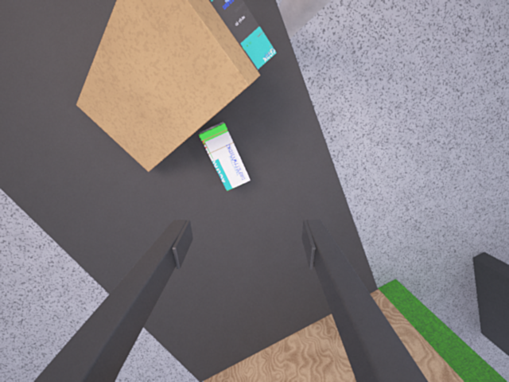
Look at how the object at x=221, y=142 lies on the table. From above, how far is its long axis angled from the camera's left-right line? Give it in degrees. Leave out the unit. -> 67
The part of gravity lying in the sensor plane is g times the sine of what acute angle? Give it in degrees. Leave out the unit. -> 22
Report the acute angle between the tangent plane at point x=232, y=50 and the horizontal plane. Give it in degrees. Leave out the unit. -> 52
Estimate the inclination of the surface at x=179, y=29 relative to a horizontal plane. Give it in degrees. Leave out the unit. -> 38
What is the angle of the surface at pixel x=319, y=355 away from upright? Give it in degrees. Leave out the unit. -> 0
